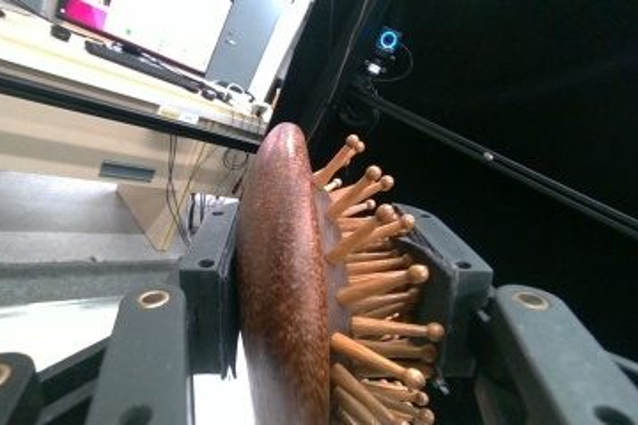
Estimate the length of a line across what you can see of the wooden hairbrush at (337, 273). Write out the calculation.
True size: about 4.2 cm
Endpoints: (238, 275), (428, 272)
Apparent size = sqrt((428 - 238)^2 + (275 - 272)^2) = 190 px
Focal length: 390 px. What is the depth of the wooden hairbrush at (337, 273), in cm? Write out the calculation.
Depth = focal length * true size / apparent size = 390 * 4.2 / 190 = 8.6 cm
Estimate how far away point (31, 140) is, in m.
1.238
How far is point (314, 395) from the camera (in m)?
0.069
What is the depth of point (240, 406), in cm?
46.3
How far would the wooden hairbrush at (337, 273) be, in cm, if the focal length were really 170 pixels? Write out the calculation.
Depth = focal length * true size / apparent size = 170 * 4.2 / 190 = 3.8 cm
